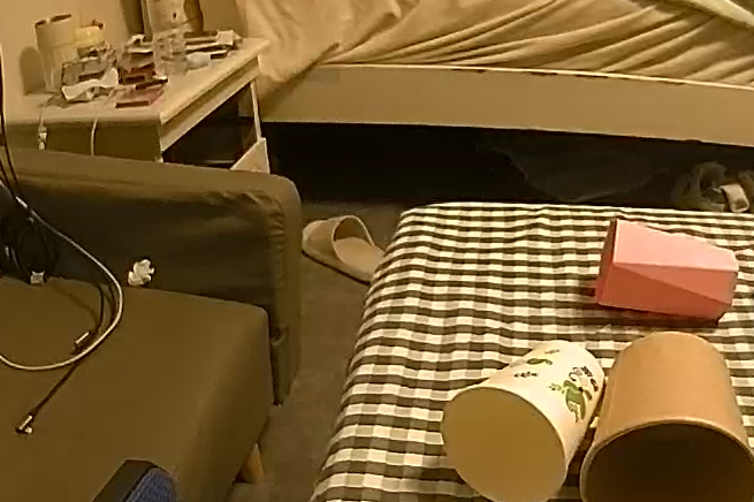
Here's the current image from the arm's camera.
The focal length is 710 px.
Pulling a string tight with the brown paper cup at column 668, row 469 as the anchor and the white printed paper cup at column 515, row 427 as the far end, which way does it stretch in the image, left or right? Left.
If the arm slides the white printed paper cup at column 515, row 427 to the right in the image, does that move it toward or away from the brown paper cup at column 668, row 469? Toward.
